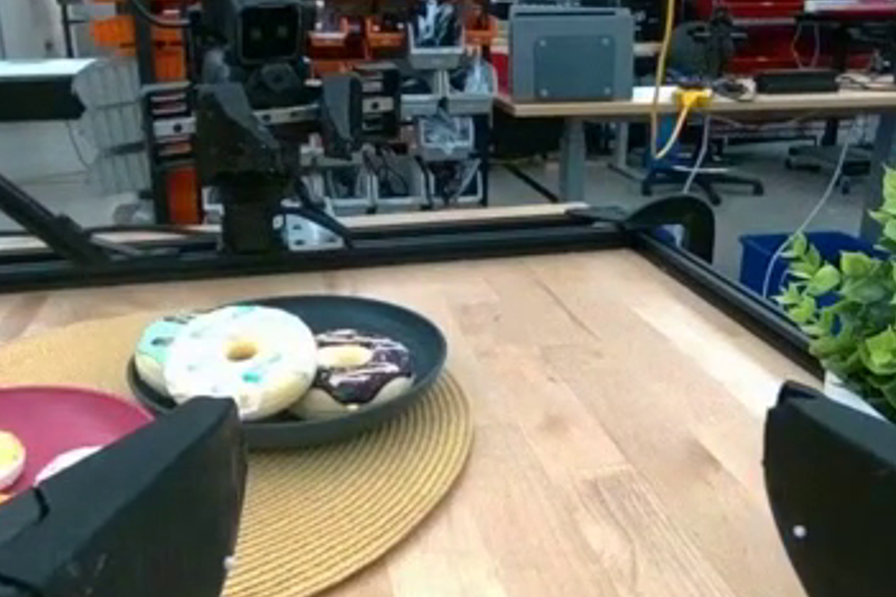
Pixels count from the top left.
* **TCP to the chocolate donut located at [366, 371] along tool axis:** 33.0cm
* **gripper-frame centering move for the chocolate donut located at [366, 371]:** left by 4.5cm, down by 16.4cm
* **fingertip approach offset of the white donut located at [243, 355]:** 32.6cm
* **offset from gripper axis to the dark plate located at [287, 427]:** left by 8.4cm, down by 17.3cm
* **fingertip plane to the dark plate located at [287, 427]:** 28.3cm
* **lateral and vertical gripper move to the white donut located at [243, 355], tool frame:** left by 11.4cm, down by 15.2cm
